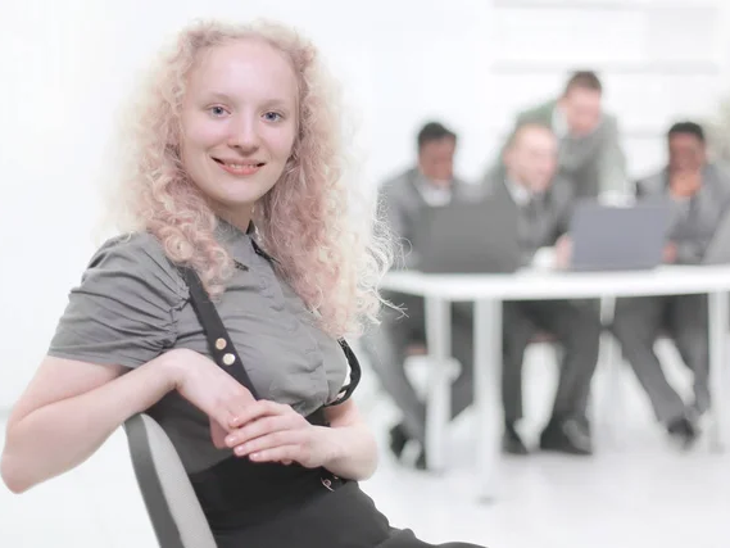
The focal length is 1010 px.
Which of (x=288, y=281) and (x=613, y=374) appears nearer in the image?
(x=288, y=281)

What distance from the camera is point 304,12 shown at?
477 cm

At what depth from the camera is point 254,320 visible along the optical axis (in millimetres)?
1003

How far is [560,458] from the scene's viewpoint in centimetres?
362

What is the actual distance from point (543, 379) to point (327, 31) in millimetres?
2193

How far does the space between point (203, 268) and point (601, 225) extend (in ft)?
8.28

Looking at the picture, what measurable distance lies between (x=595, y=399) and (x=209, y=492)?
400cm

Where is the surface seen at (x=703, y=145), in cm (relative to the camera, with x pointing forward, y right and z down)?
(414, 139, -53)

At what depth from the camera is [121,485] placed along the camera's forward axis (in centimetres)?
330

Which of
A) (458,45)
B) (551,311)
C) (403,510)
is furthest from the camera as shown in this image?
(458,45)

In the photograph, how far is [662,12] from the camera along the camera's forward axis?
225 inches

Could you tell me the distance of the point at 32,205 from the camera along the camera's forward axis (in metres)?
4.32

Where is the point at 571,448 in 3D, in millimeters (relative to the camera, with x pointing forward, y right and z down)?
(3663, 752, 635)

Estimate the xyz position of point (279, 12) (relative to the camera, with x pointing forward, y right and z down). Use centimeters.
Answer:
(465, -40, -121)

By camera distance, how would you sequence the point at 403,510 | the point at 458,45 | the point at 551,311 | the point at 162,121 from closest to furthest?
1. the point at 162,121
2. the point at 403,510
3. the point at 551,311
4. the point at 458,45

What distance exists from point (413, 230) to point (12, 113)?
1.82 meters

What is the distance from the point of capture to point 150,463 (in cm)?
87

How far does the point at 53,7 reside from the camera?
4.35 m

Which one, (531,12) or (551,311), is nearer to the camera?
(551,311)

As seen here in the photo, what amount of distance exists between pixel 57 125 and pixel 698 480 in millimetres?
2948

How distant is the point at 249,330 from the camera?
3.25 ft

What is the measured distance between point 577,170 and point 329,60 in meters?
3.47

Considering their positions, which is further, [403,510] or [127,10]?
[127,10]
